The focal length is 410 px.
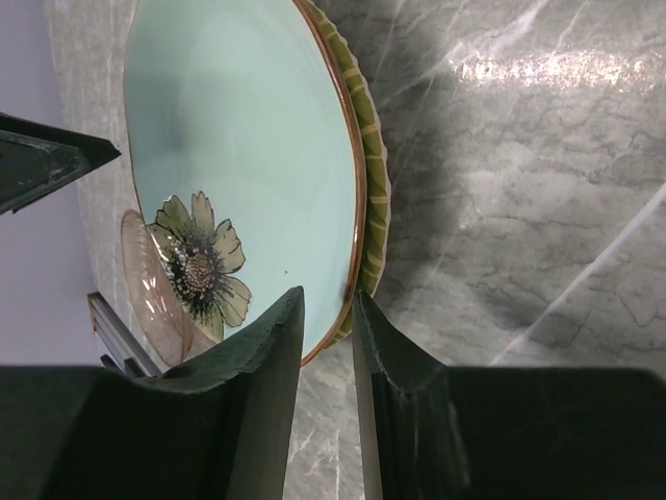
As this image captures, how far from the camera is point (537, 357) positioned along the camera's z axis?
0.141m

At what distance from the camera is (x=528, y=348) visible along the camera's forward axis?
0.143m

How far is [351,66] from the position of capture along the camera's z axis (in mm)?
139

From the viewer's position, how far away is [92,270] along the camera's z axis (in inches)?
26.08

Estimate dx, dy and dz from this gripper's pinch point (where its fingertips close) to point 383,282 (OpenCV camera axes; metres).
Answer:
(0.025, -0.003, 0.038)

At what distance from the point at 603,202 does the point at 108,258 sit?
0.594 meters

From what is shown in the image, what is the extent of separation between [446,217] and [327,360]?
119mm

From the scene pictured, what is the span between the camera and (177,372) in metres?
0.074

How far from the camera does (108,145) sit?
273 mm

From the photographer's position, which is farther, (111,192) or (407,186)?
(111,192)

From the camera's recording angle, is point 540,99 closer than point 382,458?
No

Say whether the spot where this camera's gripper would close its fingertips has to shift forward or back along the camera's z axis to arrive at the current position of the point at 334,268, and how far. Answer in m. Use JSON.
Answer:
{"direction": "forward", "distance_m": 0.022}

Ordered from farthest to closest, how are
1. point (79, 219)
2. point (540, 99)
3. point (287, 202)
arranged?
1. point (79, 219)
2. point (287, 202)
3. point (540, 99)

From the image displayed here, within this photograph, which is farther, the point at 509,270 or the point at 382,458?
the point at 509,270

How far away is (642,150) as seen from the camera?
4.23 inches

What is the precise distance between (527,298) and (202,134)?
0.615 ft

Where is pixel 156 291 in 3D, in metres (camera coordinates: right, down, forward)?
(-0.191, 0.045, 0.422)

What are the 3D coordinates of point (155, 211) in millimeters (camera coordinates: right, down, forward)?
(-123, -24, 271)

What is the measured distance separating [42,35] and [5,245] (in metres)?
0.303

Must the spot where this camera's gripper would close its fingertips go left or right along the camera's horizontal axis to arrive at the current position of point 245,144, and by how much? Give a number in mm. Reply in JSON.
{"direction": "left", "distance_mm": 44}

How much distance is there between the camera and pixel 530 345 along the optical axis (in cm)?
14.2

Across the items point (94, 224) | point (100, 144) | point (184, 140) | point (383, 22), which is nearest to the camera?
point (383, 22)

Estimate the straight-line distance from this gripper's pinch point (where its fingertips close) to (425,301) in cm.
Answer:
4.7

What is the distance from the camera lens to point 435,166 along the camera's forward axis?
0.154 meters

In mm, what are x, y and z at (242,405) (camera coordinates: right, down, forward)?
(-16, 26, 68)

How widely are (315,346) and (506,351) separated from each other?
75 mm

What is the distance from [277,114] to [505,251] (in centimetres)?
11.5
